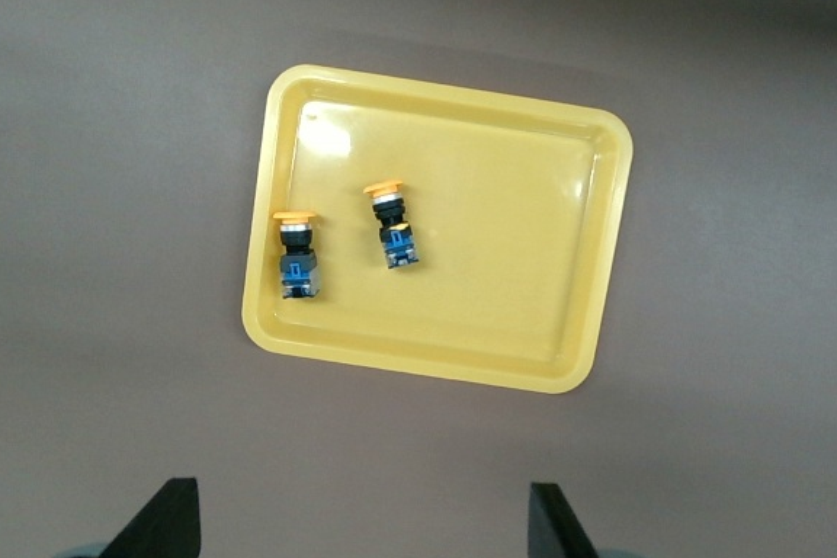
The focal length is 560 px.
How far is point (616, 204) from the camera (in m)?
0.520
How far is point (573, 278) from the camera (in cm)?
54.8
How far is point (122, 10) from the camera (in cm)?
52.5
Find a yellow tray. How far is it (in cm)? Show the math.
Position in the image: (513, 189)
Endpoints: (255, 203), (611, 257)
Span in the image = √((611 − 255)² + (257 − 203)²) = 360 px
Real span ≈ 33.5 cm
Distance = focal length × real span ÷ span in the image = 560 × 33.5 ÷ 360 = 52.1 cm
